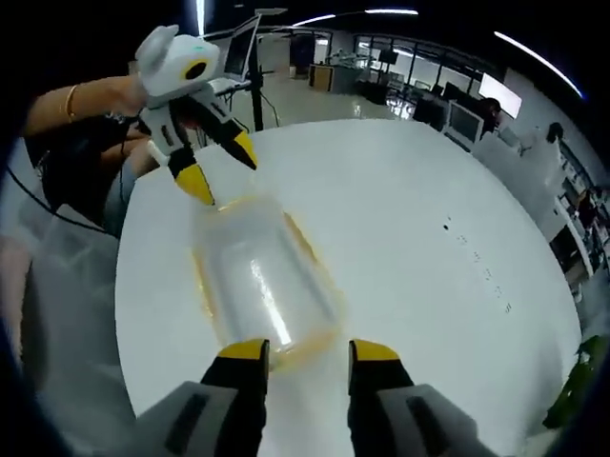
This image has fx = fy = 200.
- how much further back is the surface at (387, 93) compared to the container at (267, 286)
Give it in centimetres. Round it.
= 278
- Not the pixel distance, the real one: how far is the table at (429, 219) from the container at (267, 286) (centimetres)? Round it.
= 30
- Estimate the camera's range to the table at (429, 219). Give it in centimetres. Round it.
= 32
- Tell which is farther away: the surface at (240, 294) or the surface at (395, 360).
= surface at (240, 294)
- Check: the surface at (308, 144) nearer than 90 cm to camera? Return a boolean.
= True
